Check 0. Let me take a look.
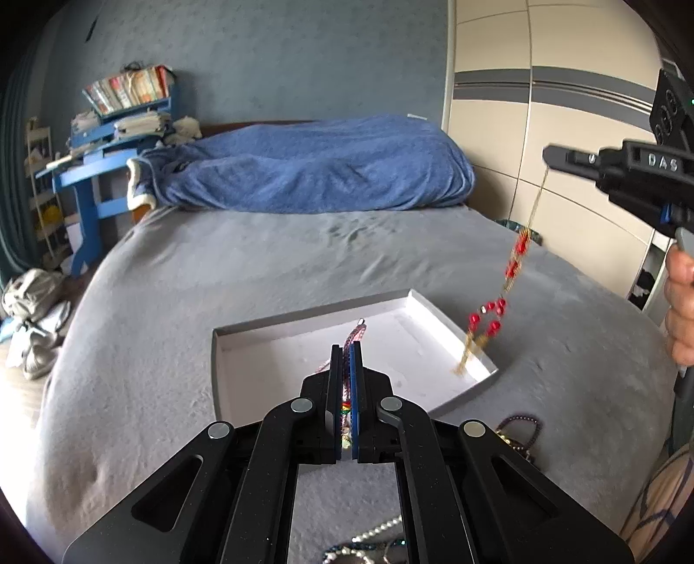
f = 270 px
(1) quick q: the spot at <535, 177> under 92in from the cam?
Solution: yes
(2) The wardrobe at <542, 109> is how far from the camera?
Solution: about 36.7in
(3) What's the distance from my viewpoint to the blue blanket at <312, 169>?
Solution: about 35.4in
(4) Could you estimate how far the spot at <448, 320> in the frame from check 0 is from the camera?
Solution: about 13.6in
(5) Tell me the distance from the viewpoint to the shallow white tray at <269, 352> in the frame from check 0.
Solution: about 12.6in
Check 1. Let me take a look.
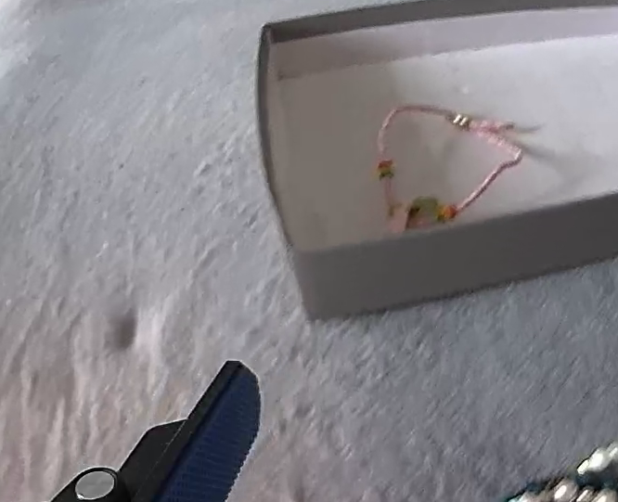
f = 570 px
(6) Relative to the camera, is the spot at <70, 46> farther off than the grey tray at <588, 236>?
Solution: yes
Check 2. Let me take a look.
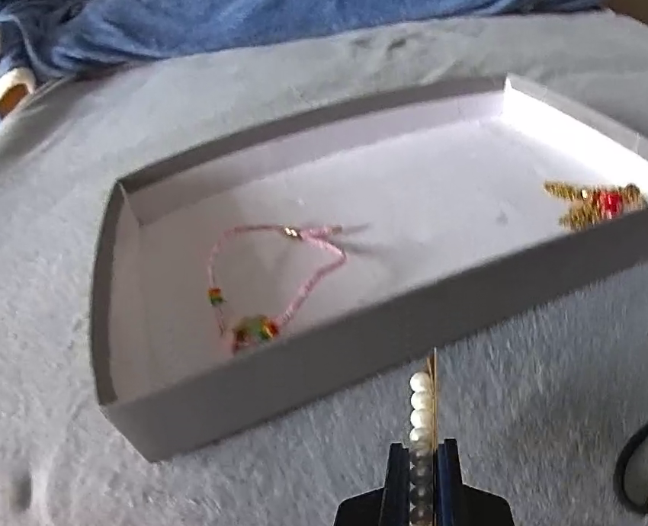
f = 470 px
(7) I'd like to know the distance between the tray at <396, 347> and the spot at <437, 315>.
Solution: about 0.7in
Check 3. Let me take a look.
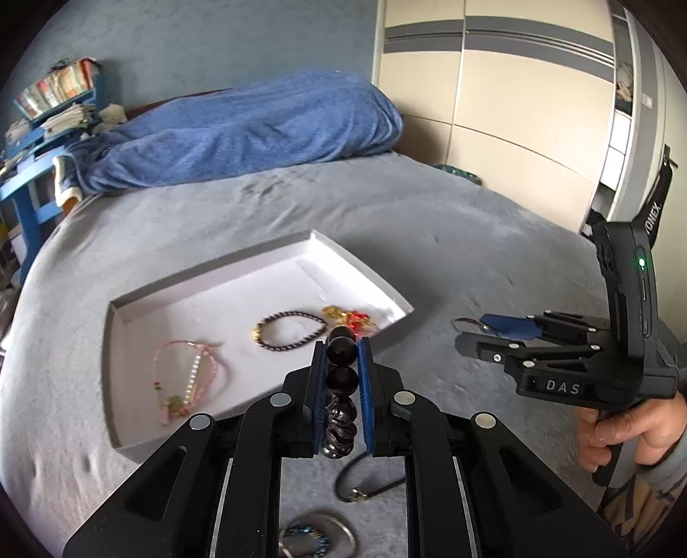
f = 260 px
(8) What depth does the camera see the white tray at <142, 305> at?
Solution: about 9.8in
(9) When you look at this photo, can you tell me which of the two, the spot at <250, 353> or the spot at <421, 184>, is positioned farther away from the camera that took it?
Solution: the spot at <421, 184>
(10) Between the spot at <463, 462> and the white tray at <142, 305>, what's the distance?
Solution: about 13.3in
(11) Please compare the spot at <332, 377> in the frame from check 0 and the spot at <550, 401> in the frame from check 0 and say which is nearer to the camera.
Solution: the spot at <332, 377> in the frame from check 0
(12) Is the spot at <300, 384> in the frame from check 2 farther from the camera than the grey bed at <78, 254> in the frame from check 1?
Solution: no
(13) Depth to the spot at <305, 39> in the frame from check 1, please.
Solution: about 12.5in
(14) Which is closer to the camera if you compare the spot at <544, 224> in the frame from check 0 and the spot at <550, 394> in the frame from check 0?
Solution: the spot at <550, 394> in the frame from check 0
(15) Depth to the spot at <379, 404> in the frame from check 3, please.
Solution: about 2.9in
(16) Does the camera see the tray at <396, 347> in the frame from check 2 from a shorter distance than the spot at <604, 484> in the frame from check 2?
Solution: no
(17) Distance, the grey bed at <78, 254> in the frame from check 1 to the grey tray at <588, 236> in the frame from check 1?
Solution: about 8.4in
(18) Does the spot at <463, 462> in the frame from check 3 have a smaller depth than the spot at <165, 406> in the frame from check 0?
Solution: yes
